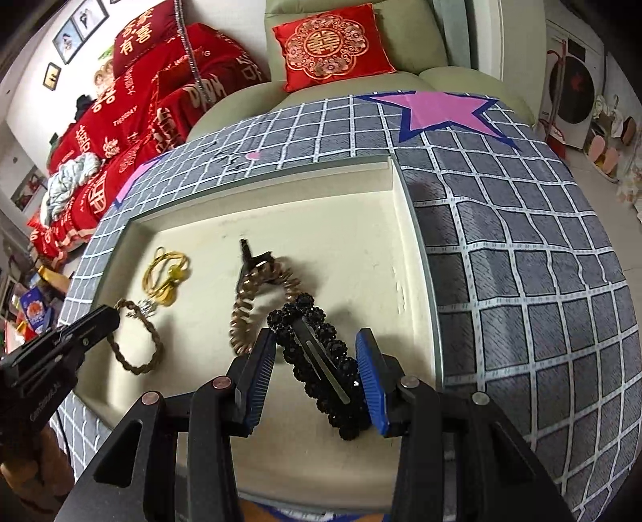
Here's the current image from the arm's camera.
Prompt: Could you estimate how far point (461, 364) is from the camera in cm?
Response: 11.2 cm.

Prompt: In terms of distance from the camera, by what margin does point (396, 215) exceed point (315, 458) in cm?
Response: 6.5 cm.

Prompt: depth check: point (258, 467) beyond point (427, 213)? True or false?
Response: False.

